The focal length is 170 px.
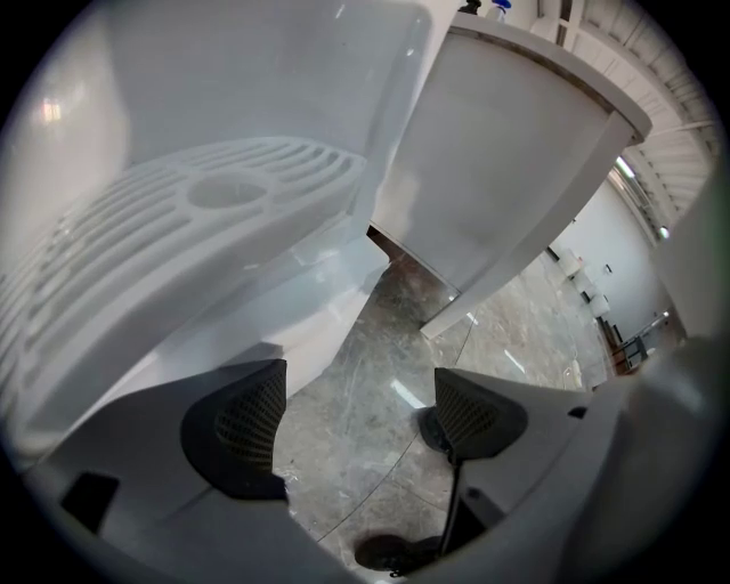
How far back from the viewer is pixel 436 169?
32.9cm

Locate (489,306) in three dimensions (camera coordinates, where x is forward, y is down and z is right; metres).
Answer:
(0.801, 0.097, 0.653)

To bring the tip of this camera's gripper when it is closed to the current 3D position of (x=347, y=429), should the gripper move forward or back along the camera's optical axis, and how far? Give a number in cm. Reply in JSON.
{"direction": "forward", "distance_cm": 23.3}

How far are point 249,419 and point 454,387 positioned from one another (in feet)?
0.276

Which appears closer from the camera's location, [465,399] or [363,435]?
[465,399]

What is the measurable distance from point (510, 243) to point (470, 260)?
10.3 cm

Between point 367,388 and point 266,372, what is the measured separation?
0.423 meters

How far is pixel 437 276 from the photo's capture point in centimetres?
47.2

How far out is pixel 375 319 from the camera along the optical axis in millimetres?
552

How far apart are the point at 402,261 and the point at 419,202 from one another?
0.388 meters

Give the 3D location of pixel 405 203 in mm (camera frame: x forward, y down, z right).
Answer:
(425, -225, 103)

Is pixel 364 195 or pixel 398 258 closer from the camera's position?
pixel 364 195

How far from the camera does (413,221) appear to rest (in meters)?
0.438

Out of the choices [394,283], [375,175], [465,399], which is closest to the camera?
[465,399]

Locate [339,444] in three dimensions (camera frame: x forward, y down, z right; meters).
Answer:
(0.317, 0.364, -0.064)

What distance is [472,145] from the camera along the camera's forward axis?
0.829 ft

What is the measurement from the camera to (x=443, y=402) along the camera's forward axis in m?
0.075

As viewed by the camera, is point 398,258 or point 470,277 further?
point 398,258

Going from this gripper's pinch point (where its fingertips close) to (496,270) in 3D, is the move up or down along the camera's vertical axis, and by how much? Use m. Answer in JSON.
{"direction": "up", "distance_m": 0.092}

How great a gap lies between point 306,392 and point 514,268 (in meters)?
0.556

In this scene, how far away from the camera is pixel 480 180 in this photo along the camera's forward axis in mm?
282

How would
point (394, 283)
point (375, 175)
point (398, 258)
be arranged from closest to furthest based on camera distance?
point (375, 175)
point (394, 283)
point (398, 258)

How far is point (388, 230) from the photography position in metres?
0.506

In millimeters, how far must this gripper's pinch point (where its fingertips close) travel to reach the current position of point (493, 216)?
381

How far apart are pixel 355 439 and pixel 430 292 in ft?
1.947

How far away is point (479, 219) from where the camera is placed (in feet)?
1.066

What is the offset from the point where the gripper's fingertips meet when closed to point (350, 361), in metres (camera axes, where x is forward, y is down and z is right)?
(0.340, 0.147, -0.052)
